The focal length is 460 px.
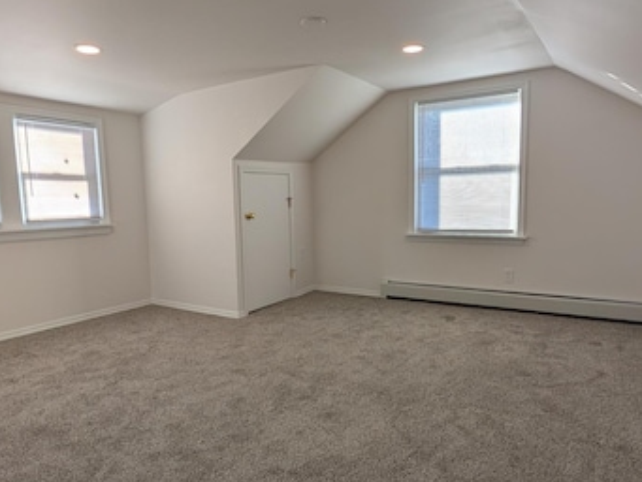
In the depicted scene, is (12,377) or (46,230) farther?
(46,230)

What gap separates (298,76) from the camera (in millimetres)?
3906

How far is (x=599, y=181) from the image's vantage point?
4.10 meters

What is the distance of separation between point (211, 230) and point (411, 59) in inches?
96.2

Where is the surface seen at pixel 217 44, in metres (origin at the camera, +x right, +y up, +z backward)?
(-0.71, 1.34, -3.15)

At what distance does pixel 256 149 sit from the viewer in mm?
4458

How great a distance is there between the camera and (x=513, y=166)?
4.47 meters

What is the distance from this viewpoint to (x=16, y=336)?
406 centimetres

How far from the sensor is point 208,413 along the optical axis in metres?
2.56

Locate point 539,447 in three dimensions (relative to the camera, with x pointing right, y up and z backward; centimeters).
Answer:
(102, -97, -215)

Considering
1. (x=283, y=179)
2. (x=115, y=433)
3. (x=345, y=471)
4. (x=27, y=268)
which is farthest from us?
(x=283, y=179)

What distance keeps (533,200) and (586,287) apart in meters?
0.92

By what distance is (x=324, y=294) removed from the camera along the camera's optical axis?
5516 mm

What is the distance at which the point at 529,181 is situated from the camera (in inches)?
173

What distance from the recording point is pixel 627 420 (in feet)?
7.78

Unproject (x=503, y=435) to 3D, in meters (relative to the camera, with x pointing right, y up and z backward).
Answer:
(0.90, -0.96, -2.26)

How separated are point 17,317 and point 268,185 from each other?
8.68 ft

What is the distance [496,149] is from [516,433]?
3.03 meters

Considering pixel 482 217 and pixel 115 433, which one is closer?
pixel 115 433

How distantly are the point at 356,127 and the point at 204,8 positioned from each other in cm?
287

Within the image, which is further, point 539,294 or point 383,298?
point 383,298

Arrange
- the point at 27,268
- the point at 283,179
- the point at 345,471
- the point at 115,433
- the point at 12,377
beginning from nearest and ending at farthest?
the point at 345,471, the point at 115,433, the point at 12,377, the point at 27,268, the point at 283,179

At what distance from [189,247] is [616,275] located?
13.4ft
